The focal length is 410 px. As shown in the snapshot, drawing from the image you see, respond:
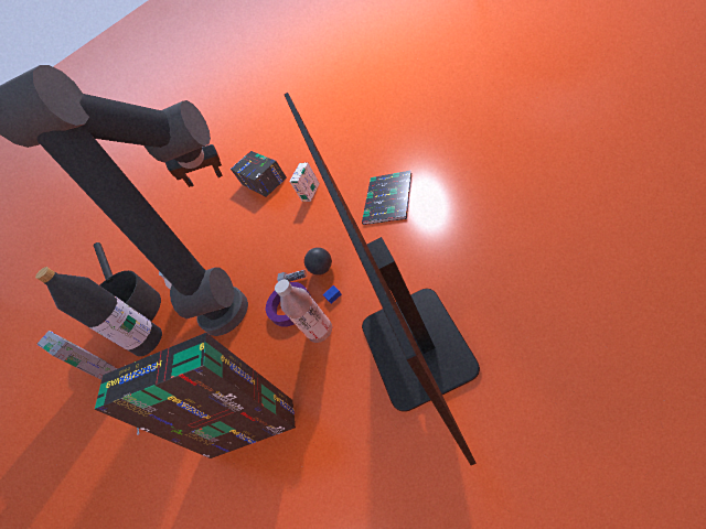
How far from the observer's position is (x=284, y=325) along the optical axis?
93.9 centimetres

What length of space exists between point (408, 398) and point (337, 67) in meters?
1.435

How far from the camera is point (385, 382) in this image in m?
0.759

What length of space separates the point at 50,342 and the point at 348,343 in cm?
70.5

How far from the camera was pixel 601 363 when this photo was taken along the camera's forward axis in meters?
0.657

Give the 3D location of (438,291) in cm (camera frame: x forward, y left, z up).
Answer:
(85.1, -17.7, -5.6)

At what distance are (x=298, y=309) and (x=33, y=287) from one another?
126.1 centimetres

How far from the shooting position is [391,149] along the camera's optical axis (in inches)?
47.71

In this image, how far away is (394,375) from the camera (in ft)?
2.499

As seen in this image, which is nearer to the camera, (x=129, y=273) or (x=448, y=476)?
(x=448, y=476)

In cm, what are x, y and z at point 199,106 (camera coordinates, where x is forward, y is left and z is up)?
(198.9, 74.6, 76.8)

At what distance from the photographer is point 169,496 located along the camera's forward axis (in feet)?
2.586

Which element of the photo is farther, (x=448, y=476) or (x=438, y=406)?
(x=448, y=476)

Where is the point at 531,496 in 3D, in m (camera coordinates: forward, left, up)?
(0.585, -0.254, -0.331)

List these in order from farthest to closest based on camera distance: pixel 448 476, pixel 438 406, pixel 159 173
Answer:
pixel 159 173 > pixel 448 476 > pixel 438 406

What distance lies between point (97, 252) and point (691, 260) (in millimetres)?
1443

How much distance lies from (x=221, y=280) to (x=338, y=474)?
0.501 m

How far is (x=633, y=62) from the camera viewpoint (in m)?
1.061

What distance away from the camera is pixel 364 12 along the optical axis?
6.410 ft

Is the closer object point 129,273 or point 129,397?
point 129,397

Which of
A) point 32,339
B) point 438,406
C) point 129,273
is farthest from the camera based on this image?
point 32,339

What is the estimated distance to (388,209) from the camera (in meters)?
1.040

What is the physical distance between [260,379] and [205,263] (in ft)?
1.911
